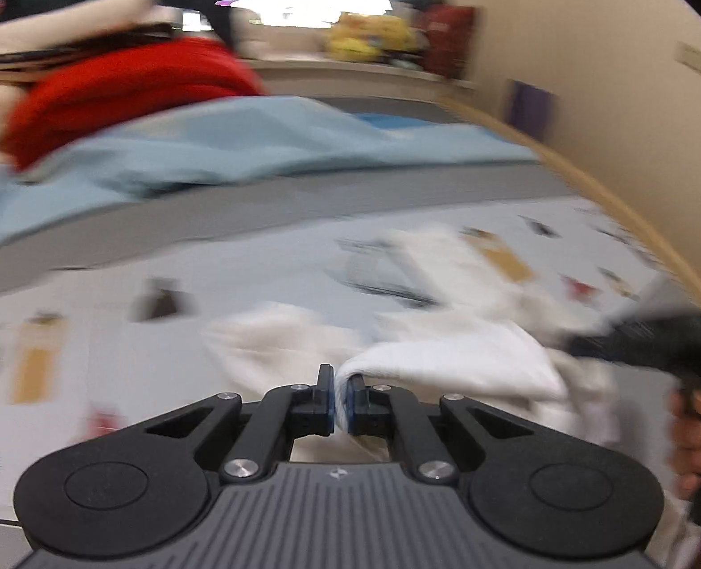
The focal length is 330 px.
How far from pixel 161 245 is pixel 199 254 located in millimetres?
65

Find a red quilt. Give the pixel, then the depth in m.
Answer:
[127,87], 0.416 m

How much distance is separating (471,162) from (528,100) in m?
0.692

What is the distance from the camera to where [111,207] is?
45.3 cm

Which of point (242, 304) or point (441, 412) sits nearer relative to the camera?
point (441, 412)

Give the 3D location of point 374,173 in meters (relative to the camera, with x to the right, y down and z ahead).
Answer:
(0.047, -0.212, 0.613)

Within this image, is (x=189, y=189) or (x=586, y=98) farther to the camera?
(x=586, y=98)

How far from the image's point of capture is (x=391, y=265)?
417 mm

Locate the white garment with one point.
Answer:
[443,354]

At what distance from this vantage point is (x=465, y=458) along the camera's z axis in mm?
72

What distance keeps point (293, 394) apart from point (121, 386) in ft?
0.819

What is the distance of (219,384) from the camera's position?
0.268 metres

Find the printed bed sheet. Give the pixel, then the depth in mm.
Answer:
[127, 350], 274 mm

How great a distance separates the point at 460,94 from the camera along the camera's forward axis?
1264 mm

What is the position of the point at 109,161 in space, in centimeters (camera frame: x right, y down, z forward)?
(-42.5, -22.2, 44.6)

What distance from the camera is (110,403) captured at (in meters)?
0.229

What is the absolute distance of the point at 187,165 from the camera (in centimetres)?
49.6

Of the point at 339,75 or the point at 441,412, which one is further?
the point at 339,75

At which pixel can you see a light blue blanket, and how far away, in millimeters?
(261, 141), 543 millimeters

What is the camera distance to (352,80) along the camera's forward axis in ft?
3.579

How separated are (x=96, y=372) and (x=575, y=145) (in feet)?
5.168
